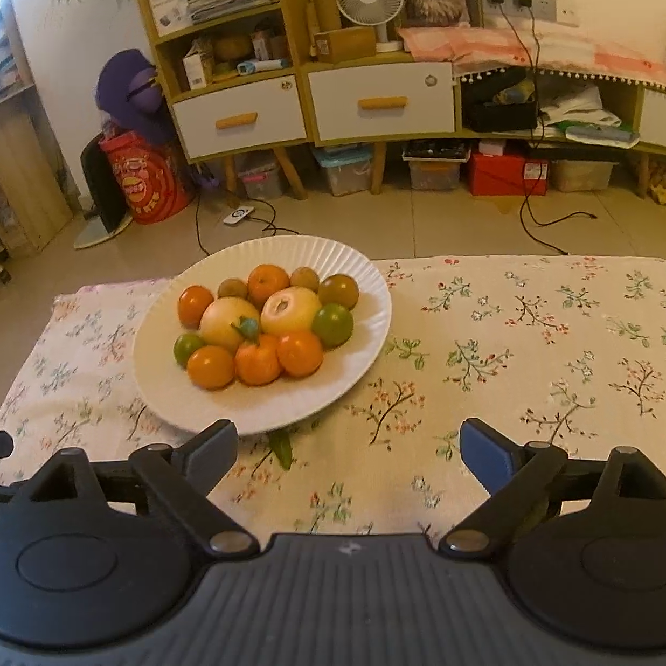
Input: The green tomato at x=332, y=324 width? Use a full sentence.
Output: The green tomato at x=332, y=324 is approximately 1.1 in in width.
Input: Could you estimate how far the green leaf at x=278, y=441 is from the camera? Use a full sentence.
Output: The green leaf at x=278, y=441 appears at a camera distance of 10.5 in.
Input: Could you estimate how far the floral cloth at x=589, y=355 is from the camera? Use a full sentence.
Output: From the lens, the floral cloth at x=589, y=355 is about 10.8 in away.
